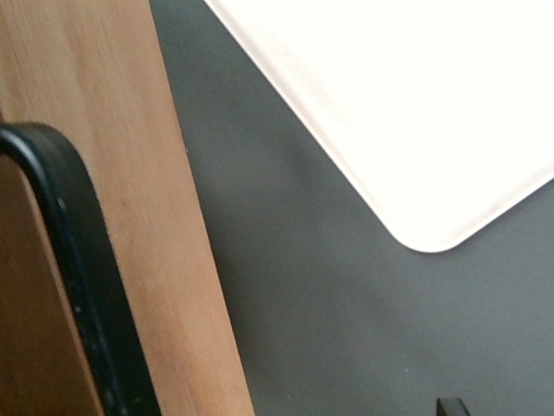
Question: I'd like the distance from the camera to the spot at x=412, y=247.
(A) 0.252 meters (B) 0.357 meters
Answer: B

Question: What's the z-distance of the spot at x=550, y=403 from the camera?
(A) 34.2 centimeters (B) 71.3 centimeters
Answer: A

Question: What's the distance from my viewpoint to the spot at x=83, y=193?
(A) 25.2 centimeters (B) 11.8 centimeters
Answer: B

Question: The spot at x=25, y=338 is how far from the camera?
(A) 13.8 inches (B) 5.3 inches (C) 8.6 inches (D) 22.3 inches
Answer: B

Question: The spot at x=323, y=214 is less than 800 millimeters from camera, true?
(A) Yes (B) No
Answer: A

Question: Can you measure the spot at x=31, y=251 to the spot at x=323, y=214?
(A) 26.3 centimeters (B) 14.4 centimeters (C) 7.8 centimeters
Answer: A

